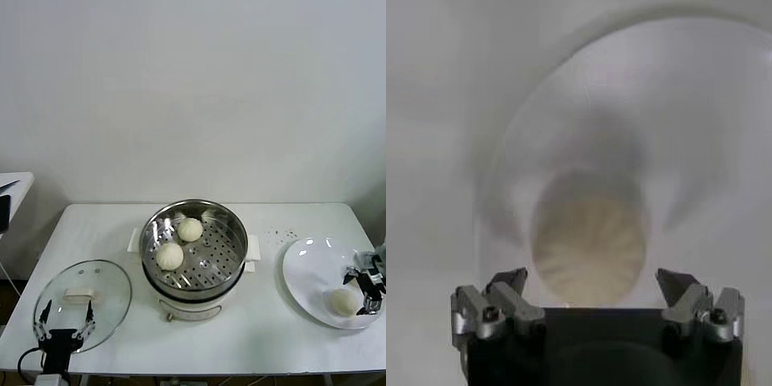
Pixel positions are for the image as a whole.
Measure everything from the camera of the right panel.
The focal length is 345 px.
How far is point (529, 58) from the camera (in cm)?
26.1
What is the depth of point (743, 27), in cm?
25.3
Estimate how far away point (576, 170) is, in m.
0.261
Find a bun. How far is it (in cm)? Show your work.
Location: (586, 238)
Edges: (533, 252), (644, 252)
Size in the image = 644 - 533 = 111 px
Real size: about 8.7 cm
Distance from the camera = focal length * real size / size in the image = 345 * 8.7 / 111 = 27.0 cm
